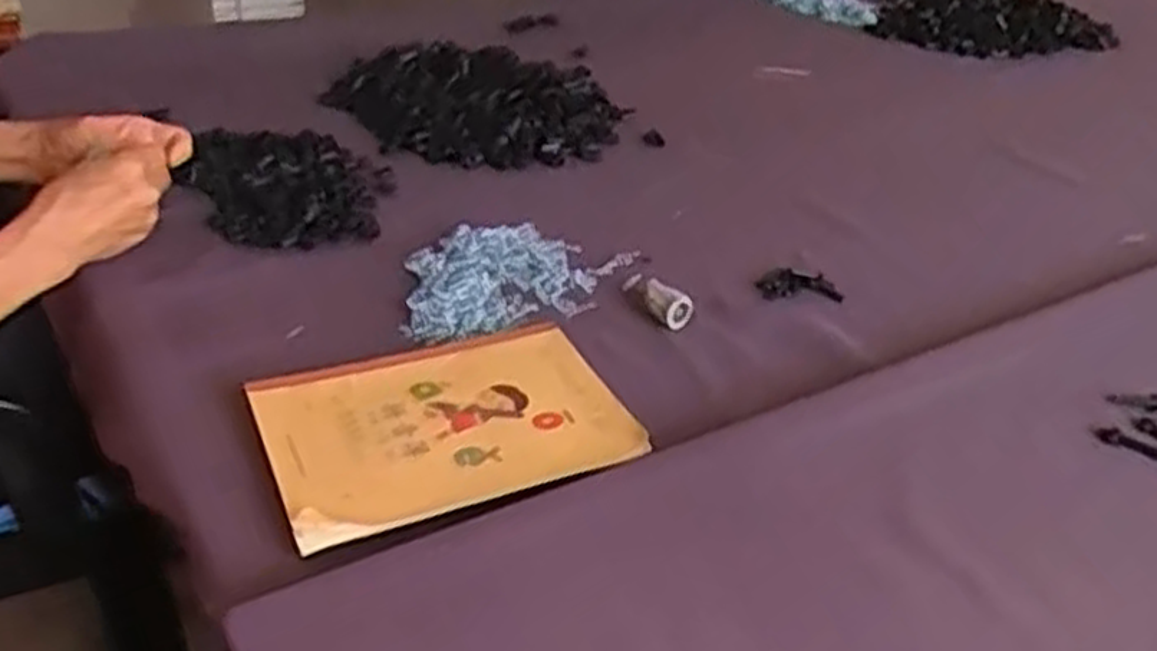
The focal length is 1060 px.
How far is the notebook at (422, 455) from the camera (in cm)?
63.6
